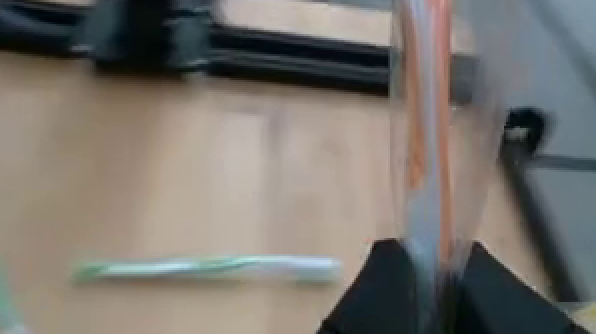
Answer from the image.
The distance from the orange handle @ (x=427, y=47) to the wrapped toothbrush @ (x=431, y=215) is 1.1 inches.
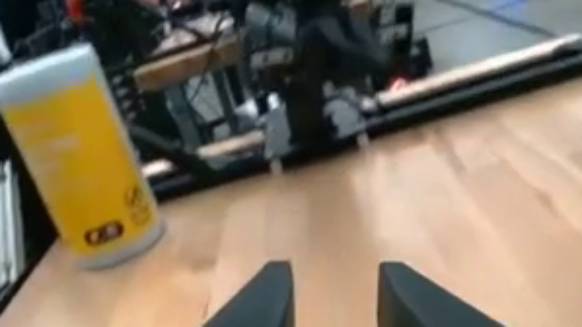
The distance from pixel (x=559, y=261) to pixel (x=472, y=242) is 2.8 inches.
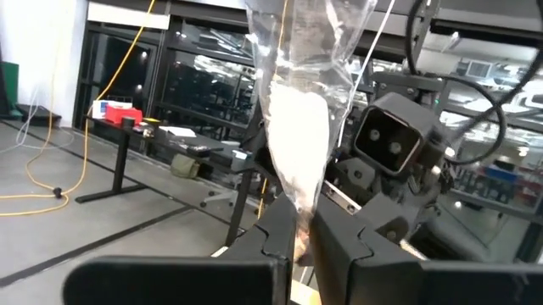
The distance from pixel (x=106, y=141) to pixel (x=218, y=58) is 92.9 inches.
